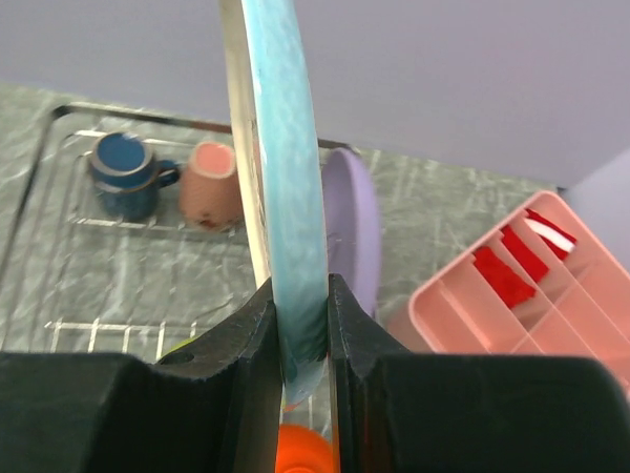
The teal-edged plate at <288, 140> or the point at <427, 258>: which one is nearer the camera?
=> The teal-edged plate at <288, 140>.
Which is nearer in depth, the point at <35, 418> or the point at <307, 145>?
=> The point at <35, 418>.
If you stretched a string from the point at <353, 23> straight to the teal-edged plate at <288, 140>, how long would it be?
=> Around 385 mm.
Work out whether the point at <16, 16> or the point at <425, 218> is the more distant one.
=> The point at <425, 218>.
